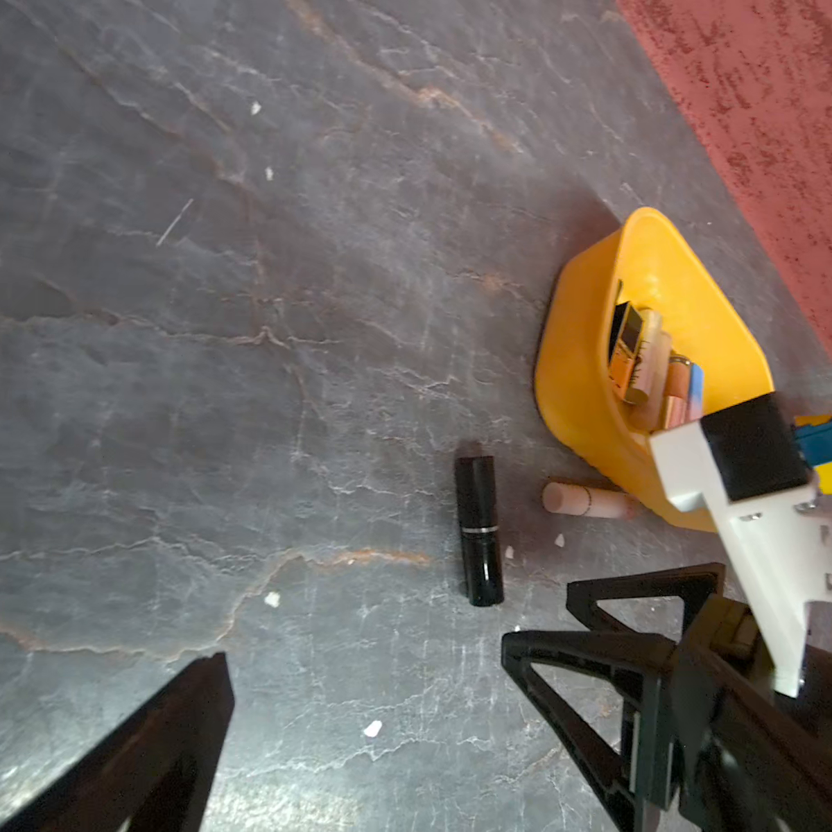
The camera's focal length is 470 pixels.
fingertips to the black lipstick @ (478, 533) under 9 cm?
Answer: Nope.
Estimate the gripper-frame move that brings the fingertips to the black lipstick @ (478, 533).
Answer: Right: 0.015 m; down: 0.081 m; forward: 0.137 m.
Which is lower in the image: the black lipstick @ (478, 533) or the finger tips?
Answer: The finger tips.
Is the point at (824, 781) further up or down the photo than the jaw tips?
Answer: Down.
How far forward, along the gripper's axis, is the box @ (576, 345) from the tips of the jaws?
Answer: Approx. 0.204 m.
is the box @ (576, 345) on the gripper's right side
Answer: Yep.
